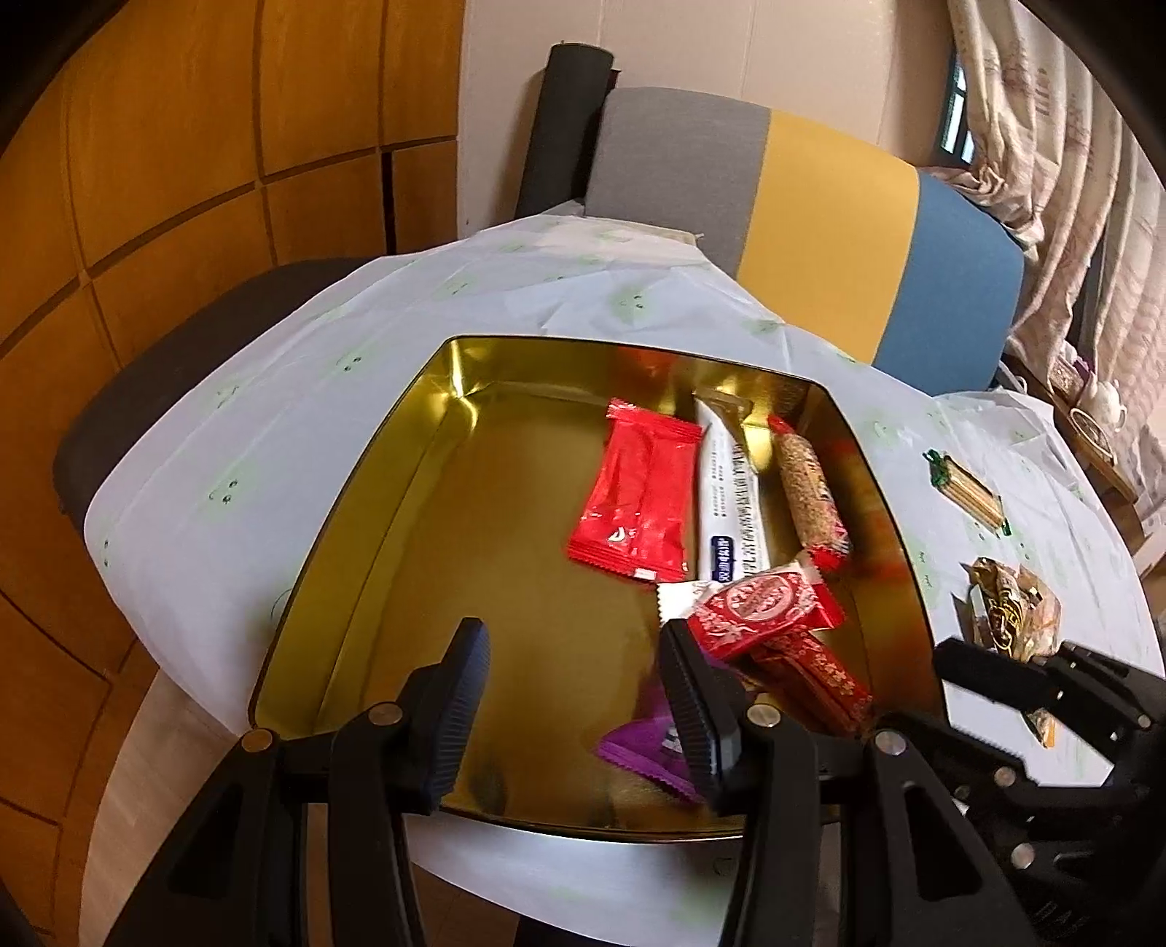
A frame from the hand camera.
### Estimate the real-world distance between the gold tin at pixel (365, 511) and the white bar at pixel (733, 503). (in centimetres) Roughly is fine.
approximately 20 cm

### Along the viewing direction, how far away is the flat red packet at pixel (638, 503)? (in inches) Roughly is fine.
approximately 9 in

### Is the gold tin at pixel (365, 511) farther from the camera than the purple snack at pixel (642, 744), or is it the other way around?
the gold tin

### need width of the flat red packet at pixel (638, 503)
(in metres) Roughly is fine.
approximately 0.05 m

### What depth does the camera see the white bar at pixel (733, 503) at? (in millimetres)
approximately 246 mm

